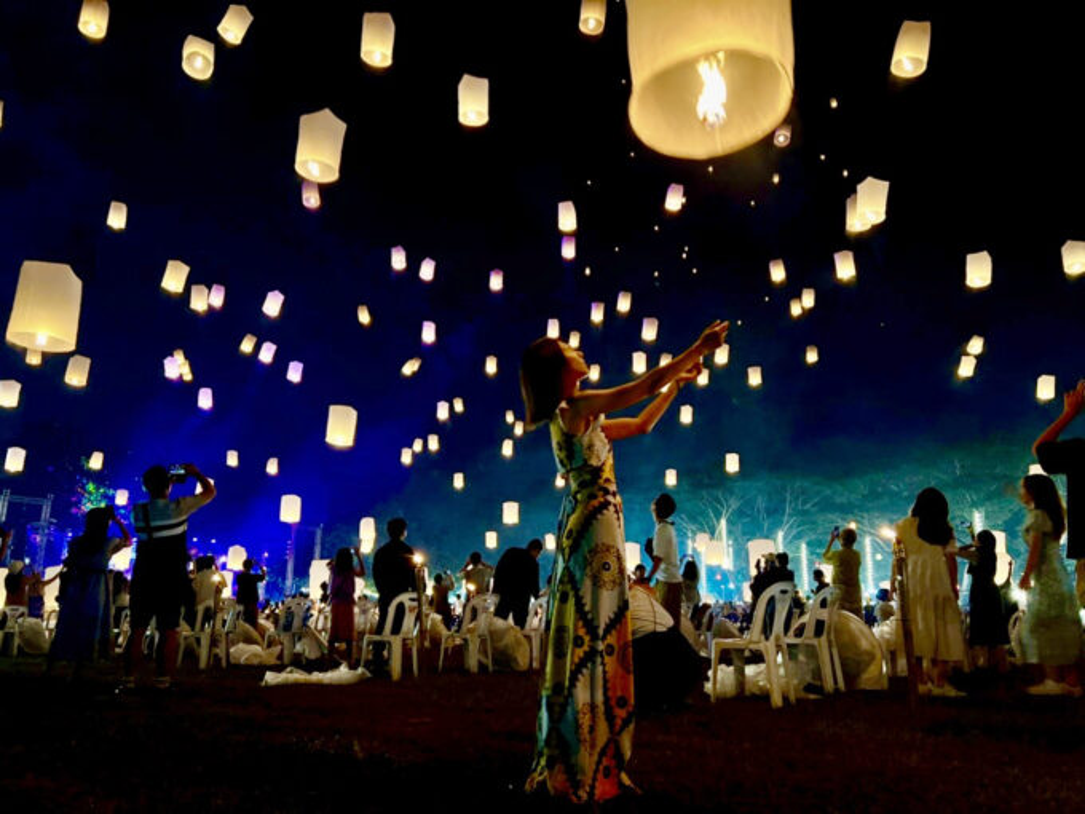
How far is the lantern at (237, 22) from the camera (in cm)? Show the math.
Edges: (245, 6), (225, 42)
Physical span: about 37.3 cm
Span in the image = sqrt((245 - 225)^2 + (42 - 6)^2) = 41 px
Focal length: about 740 px
Distance from the camera = focal length * physical span / span in the image = 740 * 37.3 / 41 = 673.2 cm
